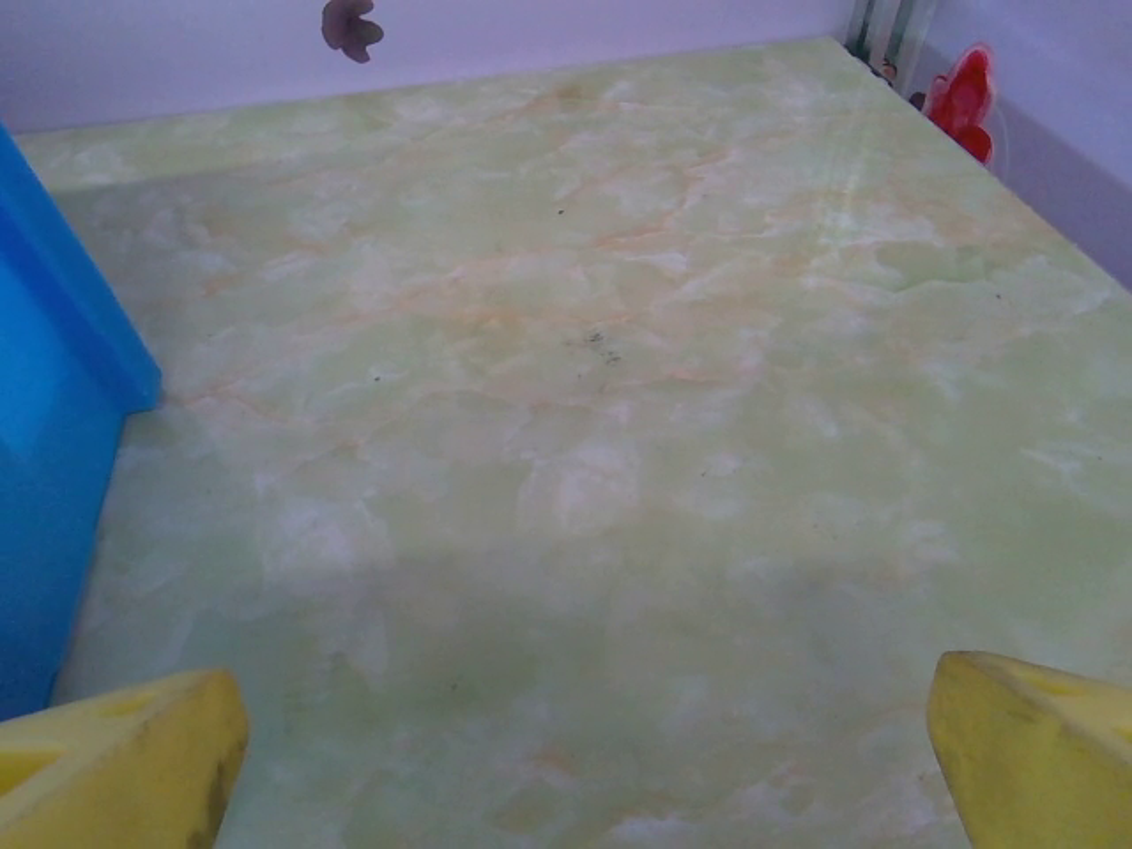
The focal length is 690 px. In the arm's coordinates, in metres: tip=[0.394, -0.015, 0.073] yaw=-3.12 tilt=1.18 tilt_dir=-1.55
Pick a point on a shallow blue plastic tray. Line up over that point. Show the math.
Shallow blue plastic tray: pixel (76, 367)
Where the gripper would land: (593, 816)
Offset right in the image ~ -0.141 m
Offset up in the image ~ 0.108 m
Image right, in the arm's axes = (cos(yaw), sin(yaw)) = (cos(-3.12), sin(-3.12)) = (-1.000, -0.022)
Image up, in the arm's axes = (-sin(yaw), cos(yaw)) = (0.022, -1.000)
Move = offset right * image right + offset up * image up = -0.141 * (-1.000, -0.022) + 0.108 * (0.022, -1.000) = (0.143, -0.105) m
Goal = tip + move = (0.394, -0.015) + (0.143, -0.105) = (0.537, -0.120) m
Distance to move = sqrt(0.143**2 + (-0.105)**2) = 0.177 m
Already lined up (within 0.02 m)? 0.177 >= 0.02, so no
